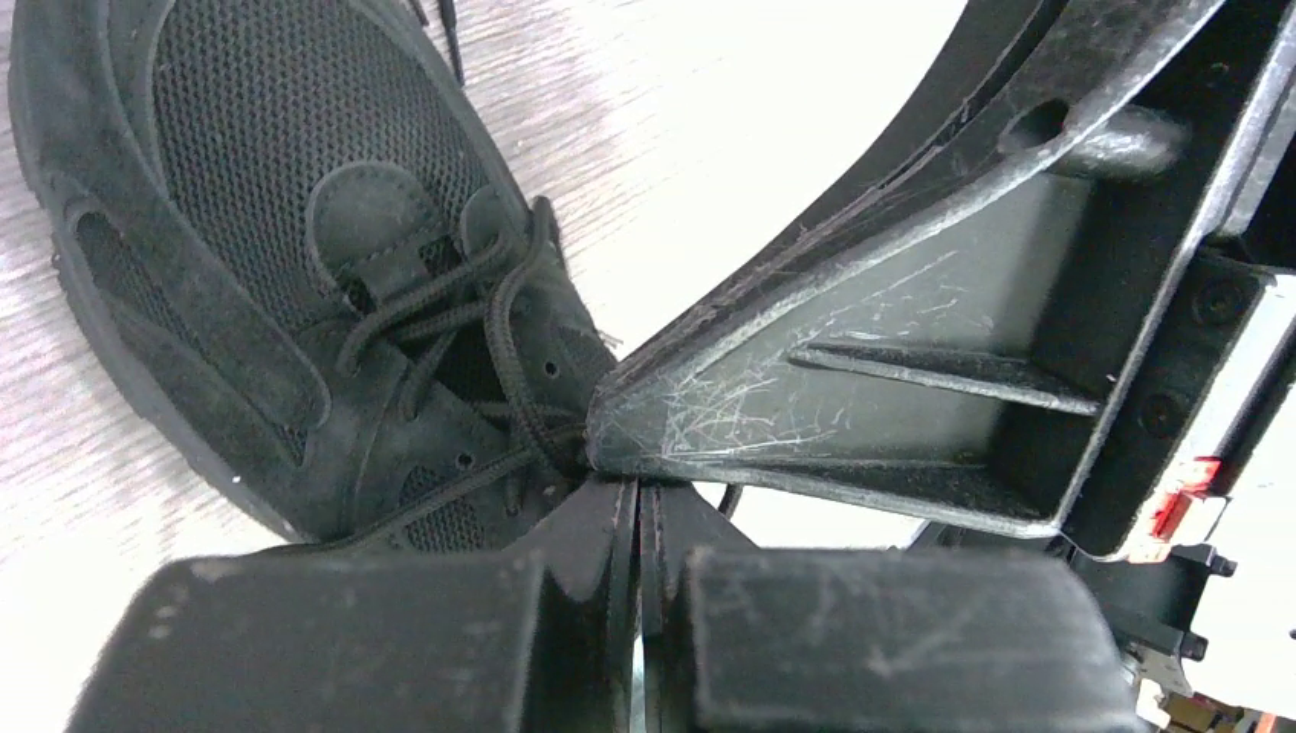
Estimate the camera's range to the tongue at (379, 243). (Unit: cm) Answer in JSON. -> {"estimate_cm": 13.7}
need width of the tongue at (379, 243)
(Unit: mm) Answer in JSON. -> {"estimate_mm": 26}
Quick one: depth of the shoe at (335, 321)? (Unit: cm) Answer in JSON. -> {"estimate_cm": 13.4}
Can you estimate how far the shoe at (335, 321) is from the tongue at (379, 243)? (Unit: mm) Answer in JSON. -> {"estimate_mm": 18}
